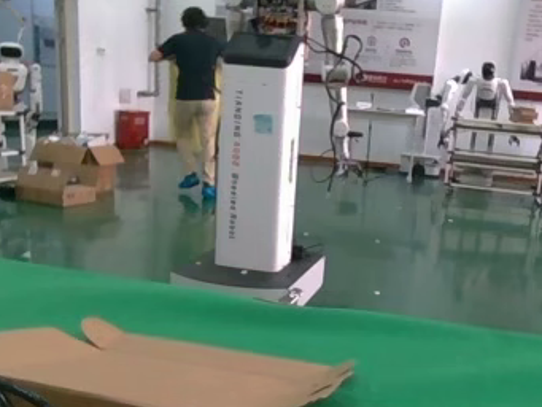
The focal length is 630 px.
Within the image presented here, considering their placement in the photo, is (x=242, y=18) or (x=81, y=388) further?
(x=242, y=18)

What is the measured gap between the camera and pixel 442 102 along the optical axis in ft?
19.977

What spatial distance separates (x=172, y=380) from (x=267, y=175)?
2.023 metres

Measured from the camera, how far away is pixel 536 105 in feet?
19.836

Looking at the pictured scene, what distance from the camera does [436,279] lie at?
3.471 metres

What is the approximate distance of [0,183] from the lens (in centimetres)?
544.0

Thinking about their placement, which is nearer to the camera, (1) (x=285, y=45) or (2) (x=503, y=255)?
(1) (x=285, y=45)

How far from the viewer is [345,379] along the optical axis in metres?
0.594

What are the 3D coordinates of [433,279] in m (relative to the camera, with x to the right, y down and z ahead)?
(0.929, 0.430, 3.472)

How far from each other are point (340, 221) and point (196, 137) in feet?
4.216

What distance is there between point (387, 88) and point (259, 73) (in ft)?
13.955

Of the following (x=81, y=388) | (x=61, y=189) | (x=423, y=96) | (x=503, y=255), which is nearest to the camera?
(x=81, y=388)

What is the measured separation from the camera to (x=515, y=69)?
20.150ft

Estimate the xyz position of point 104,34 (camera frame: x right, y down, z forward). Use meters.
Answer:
(-1.699, -1.737, 6.956)

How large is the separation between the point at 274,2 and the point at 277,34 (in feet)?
0.413

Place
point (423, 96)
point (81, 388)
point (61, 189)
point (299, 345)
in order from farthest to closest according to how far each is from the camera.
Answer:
1. point (423, 96)
2. point (61, 189)
3. point (299, 345)
4. point (81, 388)

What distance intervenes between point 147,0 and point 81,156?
9.127 feet

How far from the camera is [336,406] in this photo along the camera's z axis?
54.8 centimetres

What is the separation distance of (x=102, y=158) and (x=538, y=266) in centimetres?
353.1

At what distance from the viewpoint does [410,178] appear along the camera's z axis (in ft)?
20.579

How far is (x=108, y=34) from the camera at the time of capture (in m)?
7.013

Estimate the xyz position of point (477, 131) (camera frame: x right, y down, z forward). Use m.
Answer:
(1.982, -0.698, 5.866)

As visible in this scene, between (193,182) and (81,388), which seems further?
(193,182)
